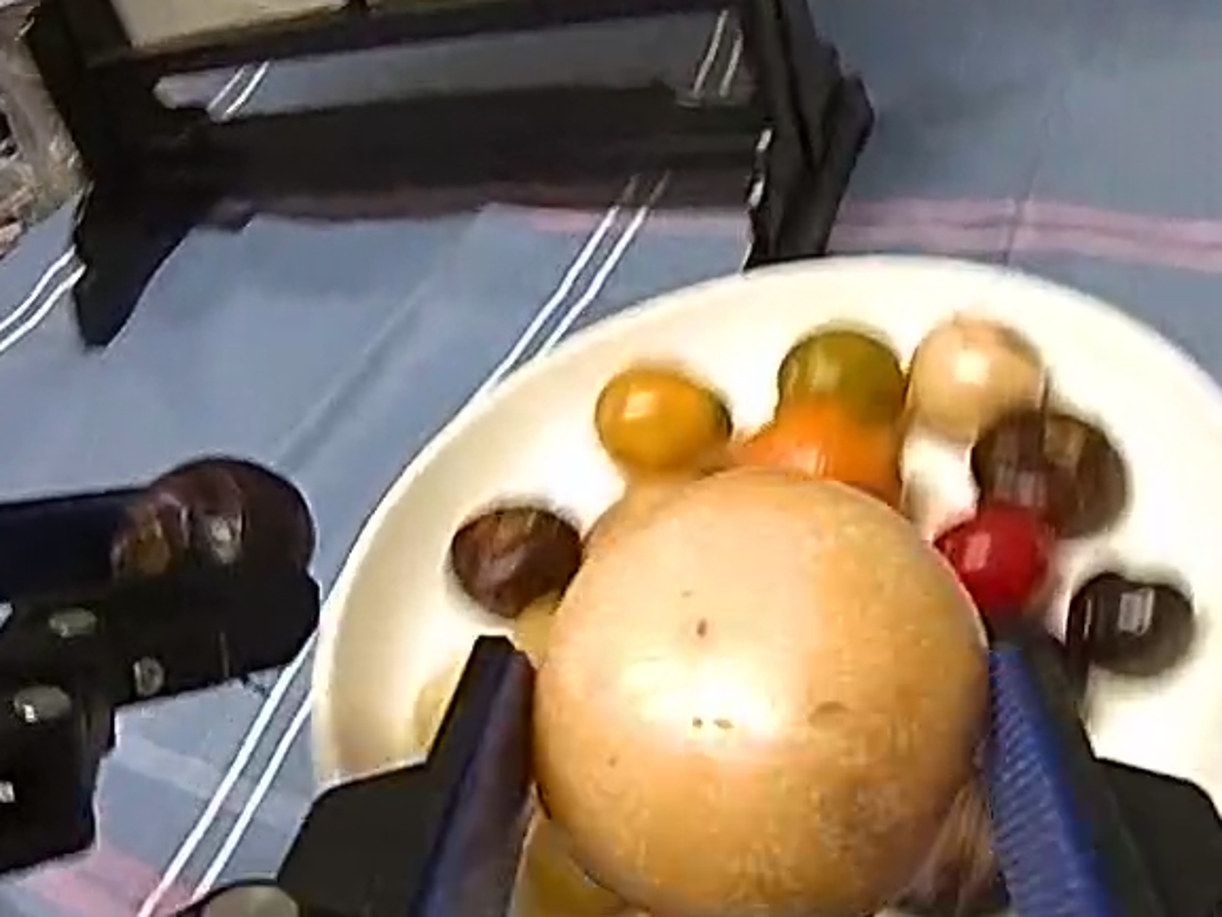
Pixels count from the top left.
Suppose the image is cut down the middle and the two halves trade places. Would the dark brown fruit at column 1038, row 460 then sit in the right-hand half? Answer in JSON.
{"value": "no"}
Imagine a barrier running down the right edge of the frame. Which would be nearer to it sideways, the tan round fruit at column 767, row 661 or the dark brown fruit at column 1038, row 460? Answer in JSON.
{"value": "the dark brown fruit"}
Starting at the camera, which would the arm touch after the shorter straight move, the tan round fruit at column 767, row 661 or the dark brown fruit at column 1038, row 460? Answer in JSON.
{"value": "the tan round fruit"}
